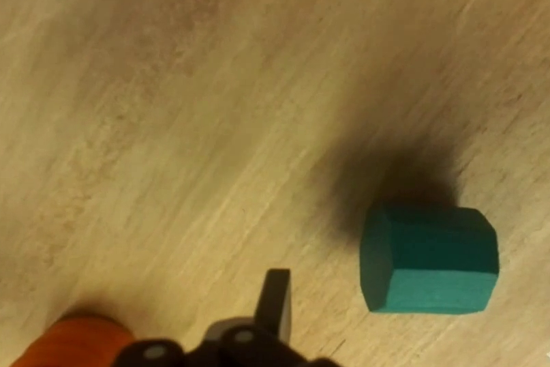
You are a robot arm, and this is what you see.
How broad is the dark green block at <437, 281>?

about 5.1 centimeters

